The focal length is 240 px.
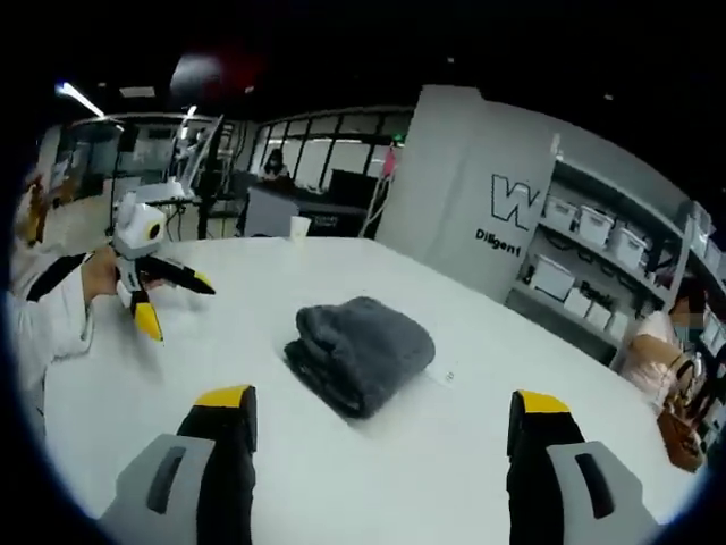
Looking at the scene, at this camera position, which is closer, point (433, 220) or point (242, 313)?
point (242, 313)

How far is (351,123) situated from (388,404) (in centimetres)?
457.4

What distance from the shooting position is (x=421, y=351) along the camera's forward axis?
0.317 meters

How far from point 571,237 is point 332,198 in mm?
2590

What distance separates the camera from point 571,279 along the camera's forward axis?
1.584 m

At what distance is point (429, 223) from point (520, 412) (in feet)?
8.713

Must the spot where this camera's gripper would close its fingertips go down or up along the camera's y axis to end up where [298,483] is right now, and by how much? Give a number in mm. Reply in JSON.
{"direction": "down", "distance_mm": 128}

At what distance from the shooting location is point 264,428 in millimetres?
196

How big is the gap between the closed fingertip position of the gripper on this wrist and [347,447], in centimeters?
15.0

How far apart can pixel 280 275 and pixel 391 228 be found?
239.8 cm

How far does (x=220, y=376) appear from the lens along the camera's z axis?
23.0 cm

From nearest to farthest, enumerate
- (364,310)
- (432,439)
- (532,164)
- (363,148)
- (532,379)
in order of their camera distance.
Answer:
(432,439) → (364,310) → (532,379) → (532,164) → (363,148)

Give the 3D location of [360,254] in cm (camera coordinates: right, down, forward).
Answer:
(-6.1, -10.4, 88.0)

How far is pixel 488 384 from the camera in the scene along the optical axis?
1.223ft

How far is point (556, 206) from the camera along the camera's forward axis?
1524 mm

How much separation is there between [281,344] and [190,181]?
55.8cm

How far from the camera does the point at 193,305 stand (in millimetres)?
319

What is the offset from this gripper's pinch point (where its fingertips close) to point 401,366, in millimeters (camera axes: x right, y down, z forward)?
(17, 43, 144)

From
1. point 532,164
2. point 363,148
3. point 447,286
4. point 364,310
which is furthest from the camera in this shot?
point 363,148

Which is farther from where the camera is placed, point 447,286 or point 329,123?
point 329,123

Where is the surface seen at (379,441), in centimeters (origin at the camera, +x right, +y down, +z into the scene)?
(0.3, 17.7, 22.7)

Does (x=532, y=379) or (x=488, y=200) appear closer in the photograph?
(x=532, y=379)

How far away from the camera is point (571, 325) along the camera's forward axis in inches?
71.09

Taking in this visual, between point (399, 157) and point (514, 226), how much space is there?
1530 mm

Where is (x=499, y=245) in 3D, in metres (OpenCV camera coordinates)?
(1.300, -0.394, 2.287)

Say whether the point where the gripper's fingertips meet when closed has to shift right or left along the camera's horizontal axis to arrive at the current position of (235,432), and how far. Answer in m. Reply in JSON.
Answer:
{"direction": "left", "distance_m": 0.062}

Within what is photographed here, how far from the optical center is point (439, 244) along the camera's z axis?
2.649 meters
